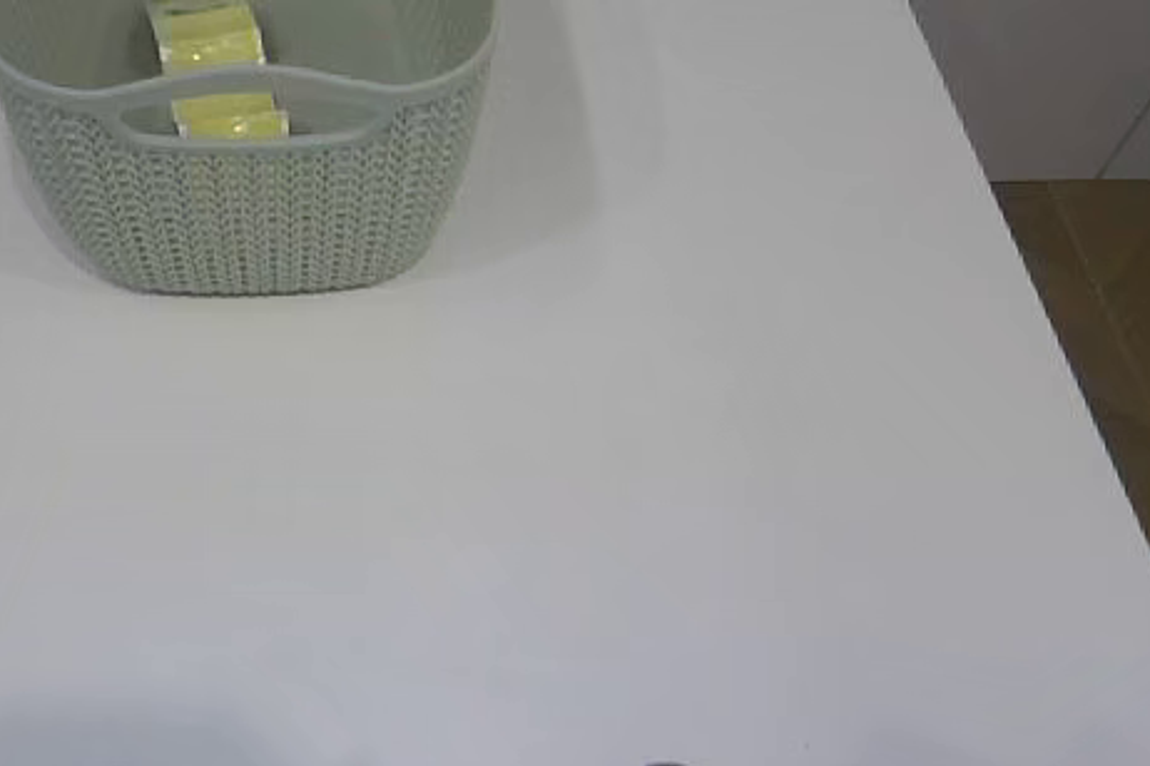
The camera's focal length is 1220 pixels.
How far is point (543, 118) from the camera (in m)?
0.472
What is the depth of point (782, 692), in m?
0.347
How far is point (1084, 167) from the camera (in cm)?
151.8
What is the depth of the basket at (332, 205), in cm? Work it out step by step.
Physical size ≈ 13.2 cm
Opposite edges: (21, 147), (466, 147)
Apparent size = 466 − 21 = 445 px
Depth = focal length × physical size / apparent size = 1220 × 13.2 / 445 = 36.2 cm
